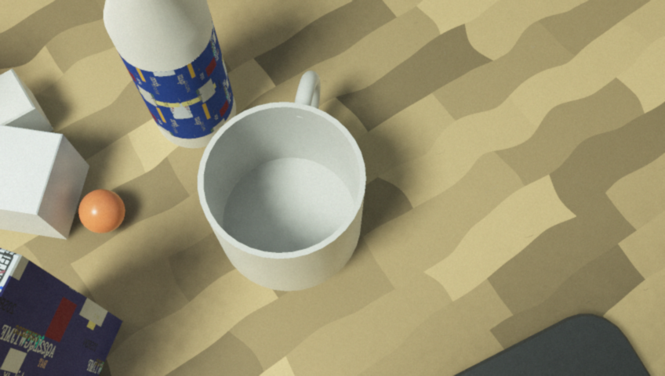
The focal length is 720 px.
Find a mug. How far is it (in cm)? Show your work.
Pixel: (285, 191)
Edges: (243, 112), (333, 275)
Size in the image = sqrt((333 - 243)**2 + (275 - 112)**2) = 186 px
Real size ~ 11.2 cm
Depth = focal length * real size / size in the image = 720 * 11.2 / 186 = 43.4 cm
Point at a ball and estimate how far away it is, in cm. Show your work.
Pixel: (101, 211)
Edges: (78, 211), (124, 211)
Size in the image = 124 - 78 = 46 px
Real size ~ 2.7 cm
Depth = focal length * real size / size in the image = 720 * 2.7 / 46 = 42.3 cm
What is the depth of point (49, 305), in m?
0.34
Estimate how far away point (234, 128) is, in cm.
40.6
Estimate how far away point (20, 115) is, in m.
0.45
